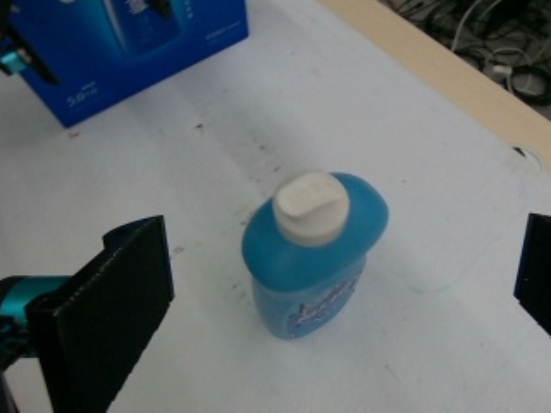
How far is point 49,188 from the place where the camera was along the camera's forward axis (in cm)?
39.2

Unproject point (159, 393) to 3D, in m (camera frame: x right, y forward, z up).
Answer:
(-0.090, 0.300, -0.147)

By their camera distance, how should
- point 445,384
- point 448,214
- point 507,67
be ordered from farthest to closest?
point 507,67 > point 448,214 > point 445,384

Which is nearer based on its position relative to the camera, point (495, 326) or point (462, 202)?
point (495, 326)

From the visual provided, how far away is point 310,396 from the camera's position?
292mm

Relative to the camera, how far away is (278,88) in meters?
0.442

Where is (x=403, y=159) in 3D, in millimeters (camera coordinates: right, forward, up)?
(137, 389, 50)

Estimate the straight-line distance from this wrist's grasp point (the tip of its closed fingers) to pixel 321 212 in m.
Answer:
0.038

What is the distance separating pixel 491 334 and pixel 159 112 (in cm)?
40.1

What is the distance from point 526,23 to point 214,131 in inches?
61.01

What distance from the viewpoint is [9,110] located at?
443 mm

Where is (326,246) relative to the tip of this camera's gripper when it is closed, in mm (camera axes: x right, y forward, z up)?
(6, 55, -12)

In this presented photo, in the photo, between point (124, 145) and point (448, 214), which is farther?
point (124, 145)

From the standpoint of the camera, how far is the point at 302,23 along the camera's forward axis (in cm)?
49.5

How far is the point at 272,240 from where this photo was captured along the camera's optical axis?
0.171 meters

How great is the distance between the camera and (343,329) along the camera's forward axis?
0.314m

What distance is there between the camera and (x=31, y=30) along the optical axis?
1.097ft

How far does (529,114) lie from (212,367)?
447 mm

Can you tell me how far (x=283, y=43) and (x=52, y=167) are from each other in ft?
0.993

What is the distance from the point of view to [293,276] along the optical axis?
173 mm

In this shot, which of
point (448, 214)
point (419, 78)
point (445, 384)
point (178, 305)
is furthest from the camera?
point (419, 78)

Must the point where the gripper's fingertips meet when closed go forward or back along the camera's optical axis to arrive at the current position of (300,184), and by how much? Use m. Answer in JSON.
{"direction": "forward", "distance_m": 0.039}

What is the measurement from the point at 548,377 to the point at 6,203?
1.692ft

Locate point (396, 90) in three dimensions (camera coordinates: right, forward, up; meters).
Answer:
(0.145, 0.434, 0.138)

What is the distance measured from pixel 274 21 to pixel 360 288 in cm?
36.9

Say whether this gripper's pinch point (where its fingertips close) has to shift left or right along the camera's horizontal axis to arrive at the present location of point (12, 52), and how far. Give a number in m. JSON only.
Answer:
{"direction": "left", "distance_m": 0.182}

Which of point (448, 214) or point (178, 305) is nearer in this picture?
point (178, 305)
